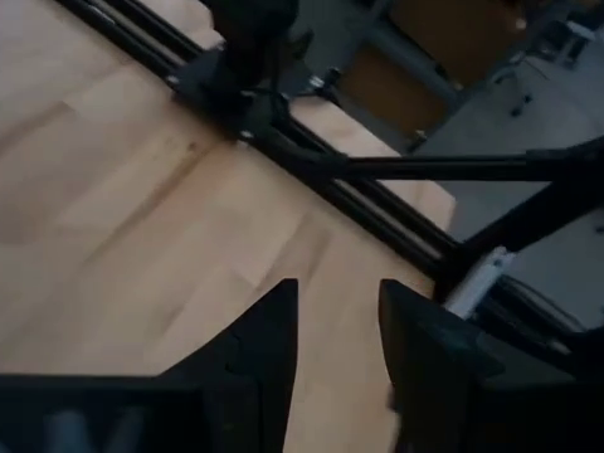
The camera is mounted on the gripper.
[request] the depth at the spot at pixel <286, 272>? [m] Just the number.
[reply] 0.445
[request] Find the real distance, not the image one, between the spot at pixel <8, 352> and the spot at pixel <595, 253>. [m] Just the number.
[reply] 3.170
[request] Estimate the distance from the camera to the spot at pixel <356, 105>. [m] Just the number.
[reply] 2.205
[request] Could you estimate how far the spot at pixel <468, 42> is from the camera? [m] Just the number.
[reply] 1.878
